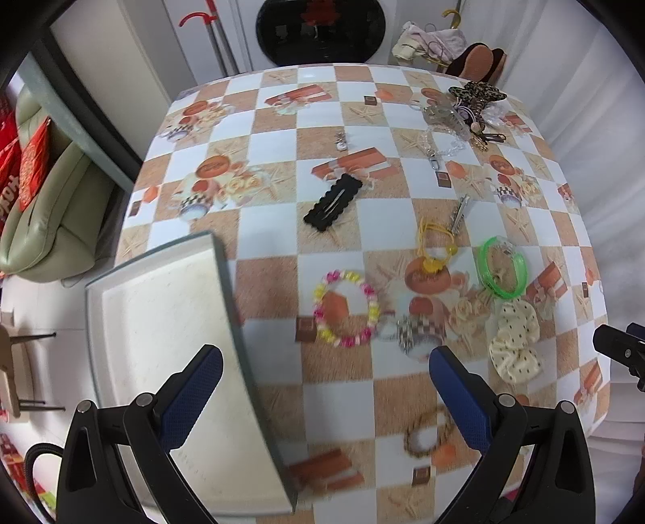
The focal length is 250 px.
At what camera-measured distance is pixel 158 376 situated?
0.699 feet

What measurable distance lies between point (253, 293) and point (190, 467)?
0.220m

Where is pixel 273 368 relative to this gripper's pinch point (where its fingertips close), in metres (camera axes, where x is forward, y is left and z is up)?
(0.094, 0.050, -0.055)

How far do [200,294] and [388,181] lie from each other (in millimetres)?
251

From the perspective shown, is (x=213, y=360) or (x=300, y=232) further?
(x=300, y=232)

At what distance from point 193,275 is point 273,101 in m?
0.296

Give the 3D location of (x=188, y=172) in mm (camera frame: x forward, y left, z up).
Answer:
(292, 193, 146)

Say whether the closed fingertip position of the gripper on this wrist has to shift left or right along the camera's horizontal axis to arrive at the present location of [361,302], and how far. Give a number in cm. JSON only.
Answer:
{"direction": "right", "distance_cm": 3.6}

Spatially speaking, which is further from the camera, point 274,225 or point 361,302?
point 274,225

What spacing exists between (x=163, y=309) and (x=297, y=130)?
28.8 centimetres

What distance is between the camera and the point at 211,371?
97 millimetres

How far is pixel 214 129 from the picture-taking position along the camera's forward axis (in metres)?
0.312

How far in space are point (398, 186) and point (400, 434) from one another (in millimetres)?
275

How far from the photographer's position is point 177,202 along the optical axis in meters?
0.279

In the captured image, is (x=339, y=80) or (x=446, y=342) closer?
(x=446, y=342)

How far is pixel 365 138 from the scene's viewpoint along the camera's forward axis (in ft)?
0.981

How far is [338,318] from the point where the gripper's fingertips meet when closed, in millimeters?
108

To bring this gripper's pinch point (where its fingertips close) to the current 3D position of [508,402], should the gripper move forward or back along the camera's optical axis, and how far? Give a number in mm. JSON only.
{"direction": "back", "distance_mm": 71}

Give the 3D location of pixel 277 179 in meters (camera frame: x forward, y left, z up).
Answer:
(0.282, 0.058, 0.116)

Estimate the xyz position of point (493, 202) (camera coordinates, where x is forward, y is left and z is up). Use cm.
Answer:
(27.3, -23.0, 9.9)

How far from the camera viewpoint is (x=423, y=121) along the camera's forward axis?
0.312m

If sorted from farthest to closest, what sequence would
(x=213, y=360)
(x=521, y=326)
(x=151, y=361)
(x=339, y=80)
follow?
(x=339, y=80)
(x=151, y=361)
(x=521, y=326)
(x=213, y=360)

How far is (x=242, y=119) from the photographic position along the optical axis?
1.037 feet

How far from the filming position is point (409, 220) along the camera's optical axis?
265 mm

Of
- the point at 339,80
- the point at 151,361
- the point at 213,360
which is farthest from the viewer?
the point at 339,80

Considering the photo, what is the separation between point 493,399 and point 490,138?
42.9cm

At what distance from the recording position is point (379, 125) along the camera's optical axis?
0.307 m
